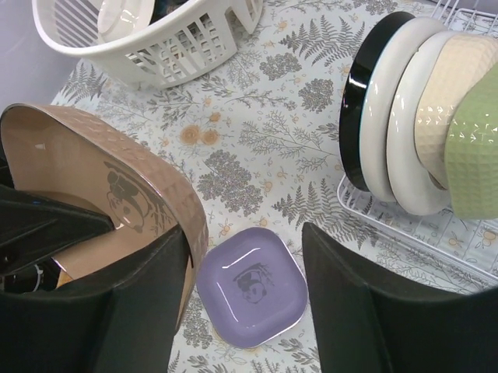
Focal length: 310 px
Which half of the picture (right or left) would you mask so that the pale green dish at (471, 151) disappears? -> Right.
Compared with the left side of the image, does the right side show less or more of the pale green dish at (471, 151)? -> More.
